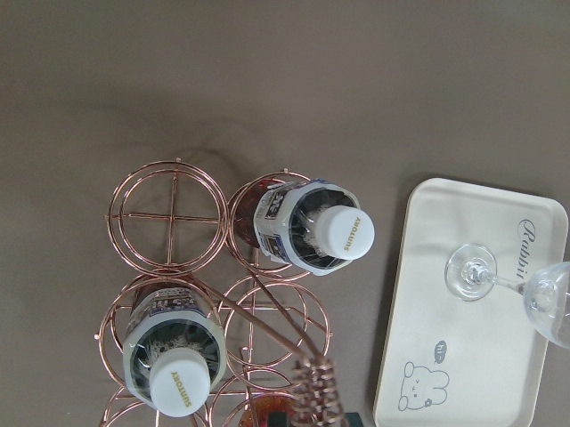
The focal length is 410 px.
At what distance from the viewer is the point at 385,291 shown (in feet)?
1.572

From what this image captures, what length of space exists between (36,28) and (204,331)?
326 mm

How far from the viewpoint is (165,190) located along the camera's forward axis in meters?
0.416

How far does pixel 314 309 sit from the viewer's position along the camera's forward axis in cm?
46.1

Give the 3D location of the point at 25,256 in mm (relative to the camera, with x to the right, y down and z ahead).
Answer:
(-246, 39, 391)

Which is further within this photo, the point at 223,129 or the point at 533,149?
the point at 533,149

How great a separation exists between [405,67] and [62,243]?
0.404 meters

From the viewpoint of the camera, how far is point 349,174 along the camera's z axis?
0.459m

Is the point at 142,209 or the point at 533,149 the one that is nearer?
the point at 142,209

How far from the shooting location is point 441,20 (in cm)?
47.0

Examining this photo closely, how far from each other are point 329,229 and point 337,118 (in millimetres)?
244

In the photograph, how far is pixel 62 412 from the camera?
0.408 meters

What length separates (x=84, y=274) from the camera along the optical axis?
40.4 centimetres

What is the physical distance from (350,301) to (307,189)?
0.776 ft

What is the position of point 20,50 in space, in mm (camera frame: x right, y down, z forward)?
(-243, -152, 378)

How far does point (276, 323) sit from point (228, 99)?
0.243m

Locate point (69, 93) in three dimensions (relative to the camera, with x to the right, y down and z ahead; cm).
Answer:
(-20.4, -11.5, 38.9)

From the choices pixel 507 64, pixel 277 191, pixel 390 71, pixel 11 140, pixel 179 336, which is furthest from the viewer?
pixel 507 64

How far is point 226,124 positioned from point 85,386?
299 millimetres

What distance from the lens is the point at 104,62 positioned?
394 millimetres

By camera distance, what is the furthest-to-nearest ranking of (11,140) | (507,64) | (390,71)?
(507,64), (390,71), (11,140)

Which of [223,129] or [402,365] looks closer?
[223,129]

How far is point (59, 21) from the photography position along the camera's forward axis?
1.257ft
